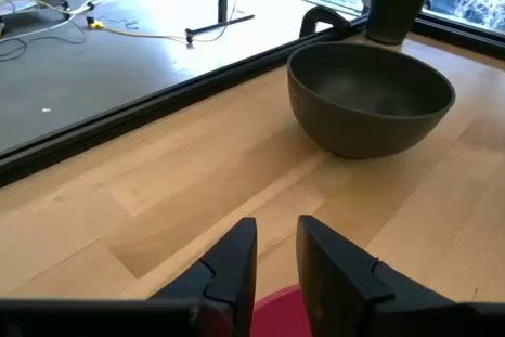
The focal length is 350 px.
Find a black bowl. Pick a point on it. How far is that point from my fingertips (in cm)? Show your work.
Where the fingertips would meet: at (276, 235), depth ≈ 11.0 cm
Black bowl: at (372, 98), depth ≈ 38.8 cm
Ahead = object depth − fingertip depth = 38.8 − 11.0 = 27.8 cm
Right of the fingertips ≈ 13.3 cm
Down from the fingertips ≈ -10.3 cm
Total distance = √(ahead² + right² + down²) = √(27.8² + 13.3² + (-10.3)²) = 32.5 cm
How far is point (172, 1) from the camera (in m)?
3.240
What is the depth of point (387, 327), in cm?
5.2
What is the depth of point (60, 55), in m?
2.265
